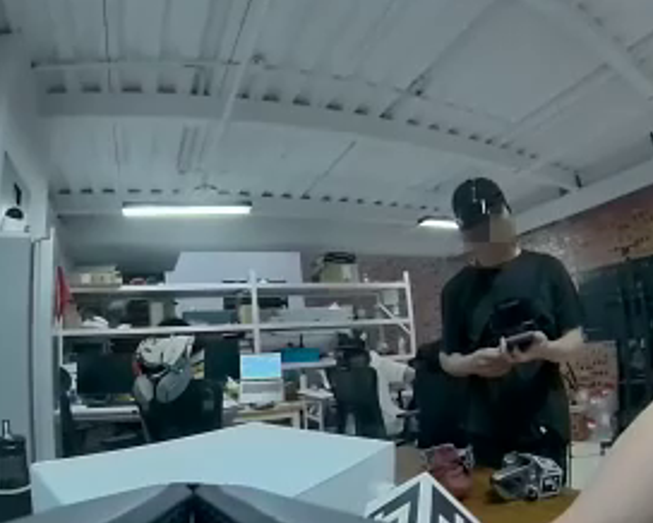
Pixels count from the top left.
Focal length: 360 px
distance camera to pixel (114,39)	169cm
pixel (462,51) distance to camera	239cm
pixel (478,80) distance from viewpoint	271cm
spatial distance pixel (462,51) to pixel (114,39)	216cm
